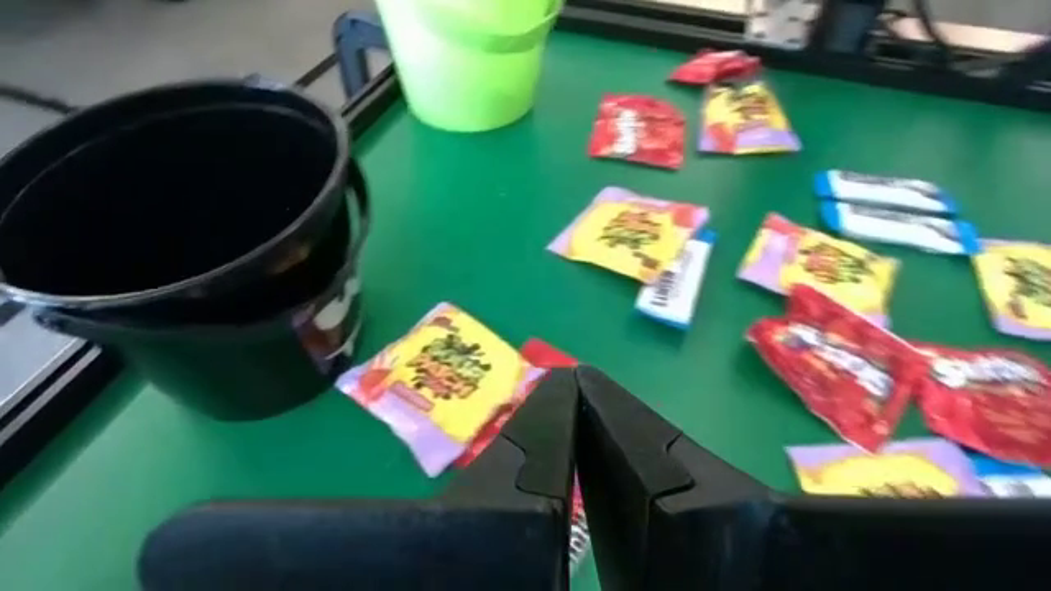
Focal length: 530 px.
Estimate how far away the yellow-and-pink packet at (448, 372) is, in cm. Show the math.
Actual size ≈ 7.5 cm
Opposite edges: (393, 432), (490, 329)
Size in the image = √((490 - 393)² + (432 - 329)²) = 141 px
Distance from the camera = focal length × actual size / size in the image = 530 × 7.5 / 141 = 28.2 cm
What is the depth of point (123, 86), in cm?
218.5
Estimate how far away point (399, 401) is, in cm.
26.5
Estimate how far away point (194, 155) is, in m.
0.270
